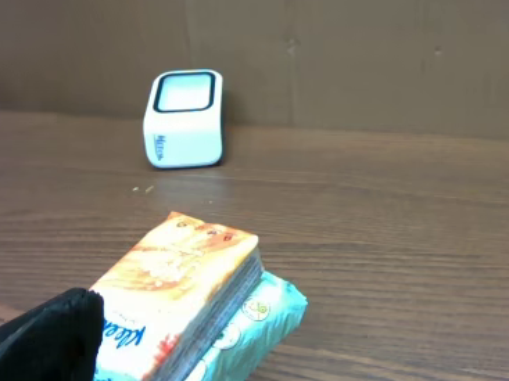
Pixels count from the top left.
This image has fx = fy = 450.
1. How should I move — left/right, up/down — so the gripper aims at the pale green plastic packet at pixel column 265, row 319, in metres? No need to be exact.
0.02m left, then 0.08m down.
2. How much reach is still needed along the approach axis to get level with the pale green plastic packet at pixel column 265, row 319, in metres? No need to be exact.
0.08m.
